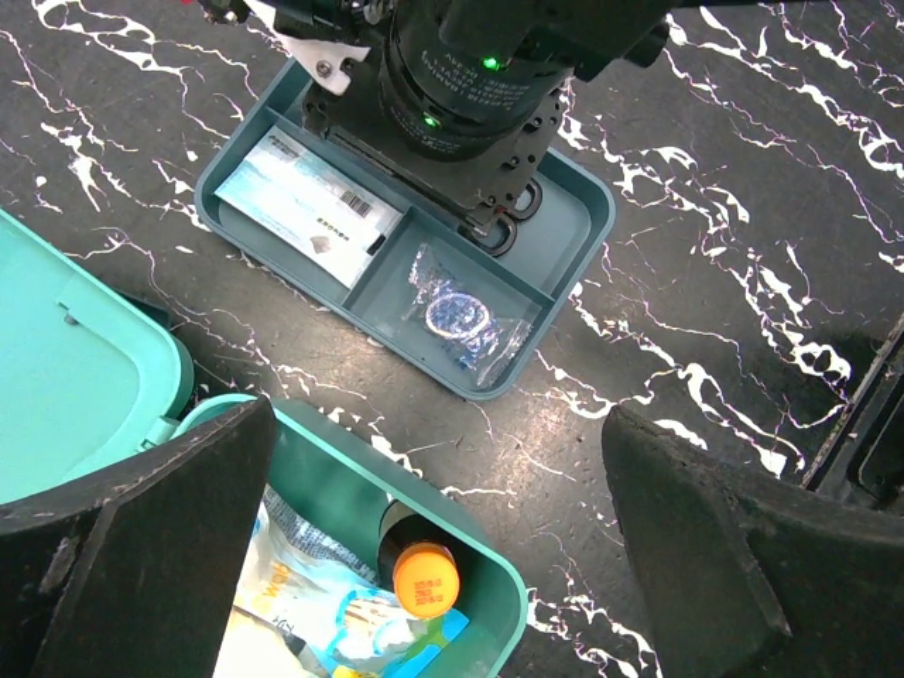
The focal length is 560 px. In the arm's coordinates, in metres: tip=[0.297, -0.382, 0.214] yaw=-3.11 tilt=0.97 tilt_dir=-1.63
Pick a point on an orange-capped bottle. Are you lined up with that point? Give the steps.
Orange-capped bottle: pixel (415, 558)
Where the gripper would land if lowered straight down: (402, 404)
Gap right in the picture ≈ 0.002 m
Gap up in the picture ≈ -0.065 m
Picture right, in the arm's axes = (cos(yaw), sin(yaw)) = (cos(-3.11), sin(-3.11)) = (-1.000, -0.032)
Picture up, in the arm's axes = (-sin(yaw), cos(yaw)) = (0.032, -1.000)
Move = gap right × picture right + gap up × picture up = 0.002 × (-1.000, -0.032) + (-0.065) × (0.032, -1.000) = (-0.004, 0.065) m
Target = tip + move = (0.297, -0.382) + (-0.004, 0.065) = (0.293, -0.317) m
Length of the move = √((-0.004)² + 0.065²) = 0.065 m
Lined up (within 0.02 m)? 0.065 ≥ 0.02, so no
